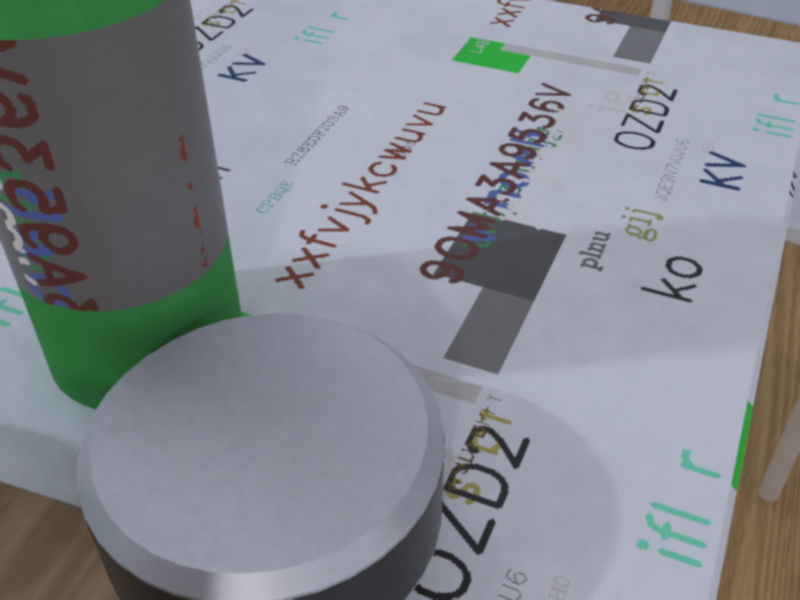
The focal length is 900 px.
How far does the camera sit from the can @ <266, 466> in millimeters?
Depth: 199 millimeters.
Is distance camera to the spot at pixel <224, 139> smaller than 300 millimeters? Answer yes or no.
No
Which of the two, the spot at pixel <132, 301> or the spot at pixel <83, 95>, is further from the camera?
Looks like the spot at pixel <132, 301>.
Report the depth value at the spot at pixel <71, 30>. Measure in millimeters.
It's roughly 185 millimeters from the lens.
Let me know the depth of the spot at pixel <83, 249>. Measure in millimeters.
Depth: 220 millimeters.
